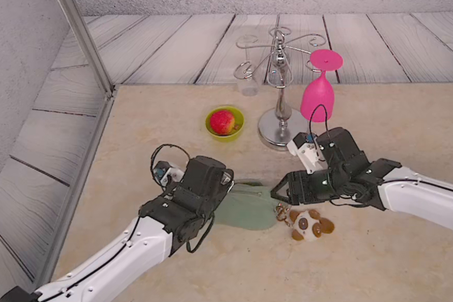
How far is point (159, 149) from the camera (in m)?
0.648
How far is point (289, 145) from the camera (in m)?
0.836
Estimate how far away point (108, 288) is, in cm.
47.9
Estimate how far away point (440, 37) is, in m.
1.138
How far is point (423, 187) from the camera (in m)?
0.583
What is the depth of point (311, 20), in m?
1.089
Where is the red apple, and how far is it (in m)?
(221, 121), 1.068 m
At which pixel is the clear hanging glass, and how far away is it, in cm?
(249, 82), 106.3 cm
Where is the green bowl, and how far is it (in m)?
(239, 118), 1.099 m
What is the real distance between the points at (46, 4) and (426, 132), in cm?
106.0
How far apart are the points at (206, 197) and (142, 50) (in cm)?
67.0
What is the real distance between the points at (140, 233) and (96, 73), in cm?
79.1
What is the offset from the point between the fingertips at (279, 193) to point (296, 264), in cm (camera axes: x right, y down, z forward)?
4.0, 16.3, 1.9
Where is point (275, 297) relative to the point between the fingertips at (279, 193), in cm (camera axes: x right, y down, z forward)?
-0.7, 21.4, -2.5
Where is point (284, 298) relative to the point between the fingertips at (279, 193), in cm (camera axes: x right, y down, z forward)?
1.0, 21.5, -2.8
